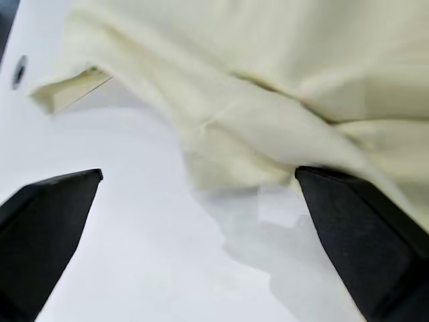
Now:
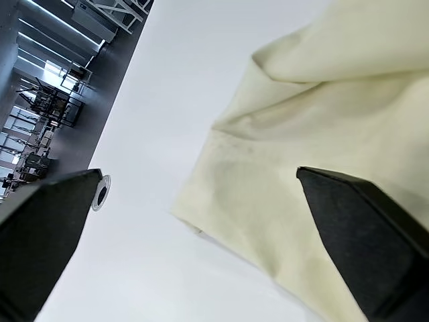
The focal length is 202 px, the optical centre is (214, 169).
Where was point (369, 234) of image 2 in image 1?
on the gripper
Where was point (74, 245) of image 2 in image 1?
on the gripper
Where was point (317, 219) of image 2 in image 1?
on the gripper
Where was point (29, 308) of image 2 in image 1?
on the gripper
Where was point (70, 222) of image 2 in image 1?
on the gripper
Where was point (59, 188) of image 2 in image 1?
on the gripper
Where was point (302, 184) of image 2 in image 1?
on the gripper
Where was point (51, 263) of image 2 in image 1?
on the gripper
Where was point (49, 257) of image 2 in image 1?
on the gripper
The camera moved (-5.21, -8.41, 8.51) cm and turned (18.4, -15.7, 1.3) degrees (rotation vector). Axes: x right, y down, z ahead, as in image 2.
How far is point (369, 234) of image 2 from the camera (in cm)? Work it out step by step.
Match in image 1: it moves with the camera, so can't triangulate
Depth ~ 5.6 cm
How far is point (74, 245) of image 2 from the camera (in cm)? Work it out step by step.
Match in image 1: it moves with the camera, so can't triangulate
Depth ~ 7.8 cm
